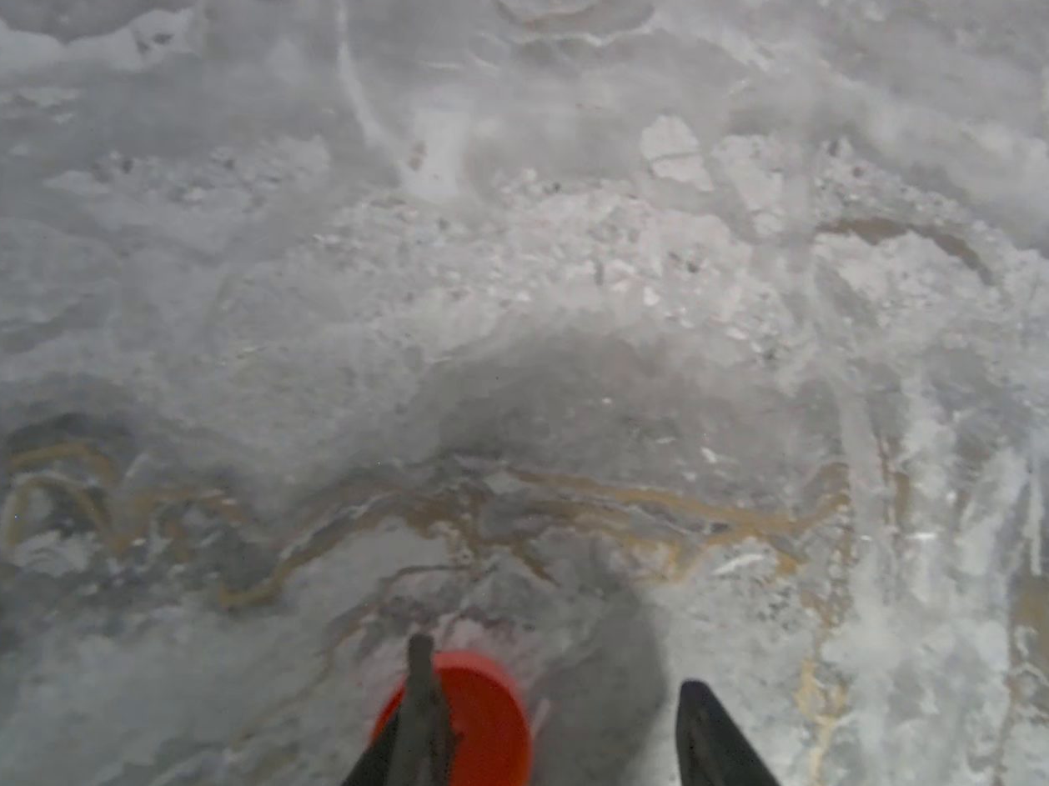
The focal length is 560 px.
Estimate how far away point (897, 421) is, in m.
0.108
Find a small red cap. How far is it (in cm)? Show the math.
Location: (489, 775)
Edge pixels: (455, 748), (531, 744)
Size in the image = √((531 − 455)² + (748 − 744)²) = 76 px
Real size ≈ 1.3 cm
Distance from the camera = focal length × real size ÷ size in the image = 560 × 1.3 ÷ 76 = 9.6 cm
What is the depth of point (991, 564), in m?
0.108
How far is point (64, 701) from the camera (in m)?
0.089
